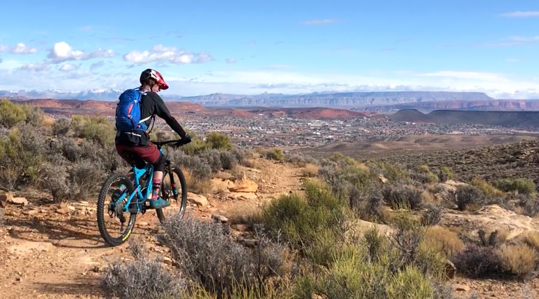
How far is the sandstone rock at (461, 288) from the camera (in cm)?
577.3
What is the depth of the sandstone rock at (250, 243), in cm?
622.3
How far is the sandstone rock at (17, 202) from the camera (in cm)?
708.2
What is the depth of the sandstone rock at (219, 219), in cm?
729.7
